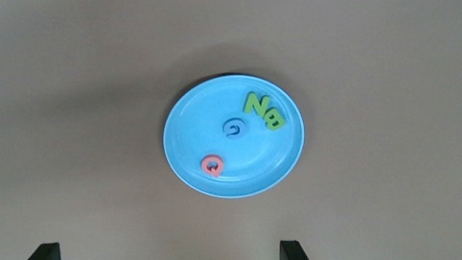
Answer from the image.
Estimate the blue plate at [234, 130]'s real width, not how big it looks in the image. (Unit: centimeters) 20 cm
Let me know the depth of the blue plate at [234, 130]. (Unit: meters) 0.54 m
